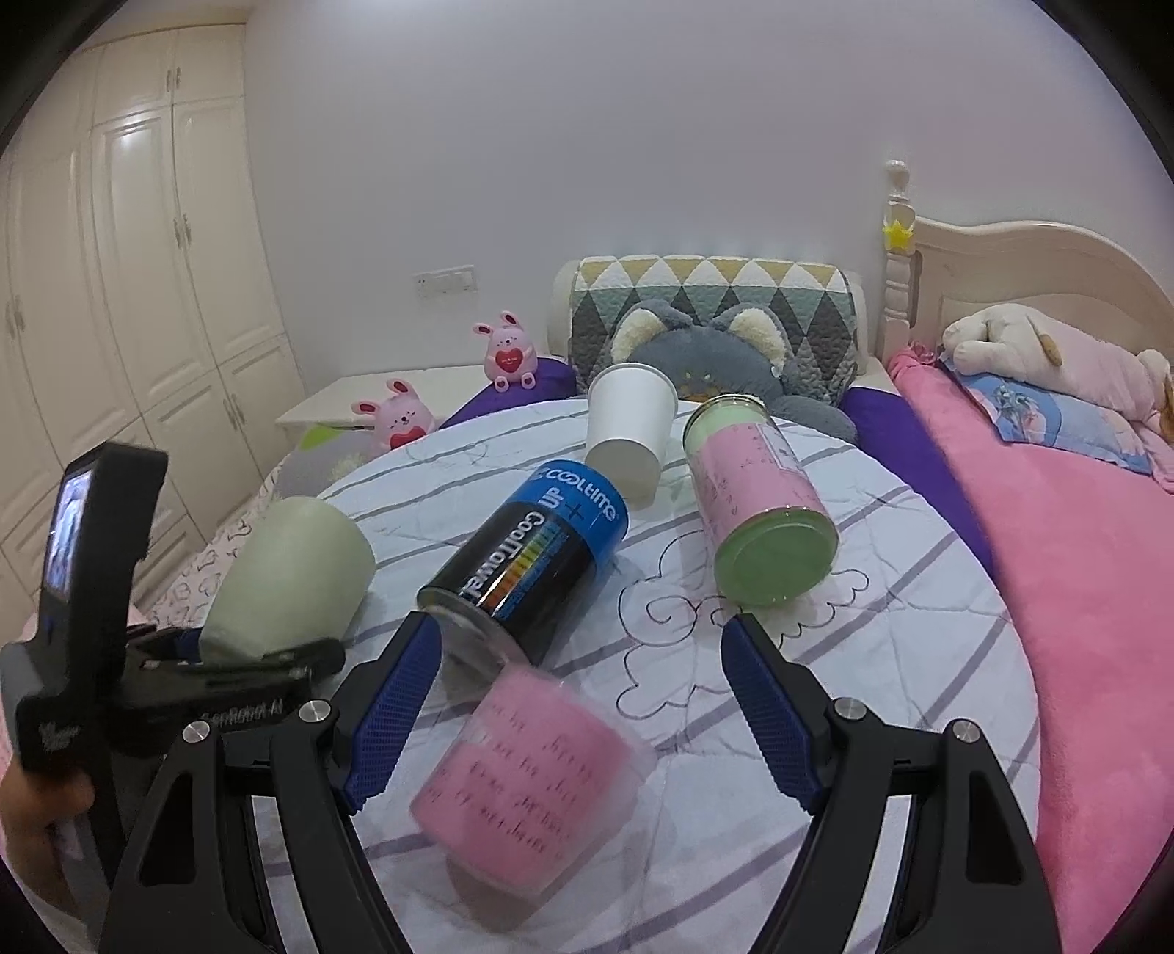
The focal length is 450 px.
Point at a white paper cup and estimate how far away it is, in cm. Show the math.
Pixel: (632, 434)
Edges: (587, 425), (668, 444)
Size in the image = √((668 − 587)² + (444 − 425)²) = 83 px
Real size ≈ 5.9 cm
Distance = focal length × real size / size in the image = 450 × 5.9 / 83 = 32.0 cm
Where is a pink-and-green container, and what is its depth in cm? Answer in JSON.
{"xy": [760, 507], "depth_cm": 19.6}
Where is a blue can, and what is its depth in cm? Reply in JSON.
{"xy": [529, 569], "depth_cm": 19.3}
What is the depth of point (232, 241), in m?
1.201
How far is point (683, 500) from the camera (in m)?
0.306
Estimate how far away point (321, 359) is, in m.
1.631
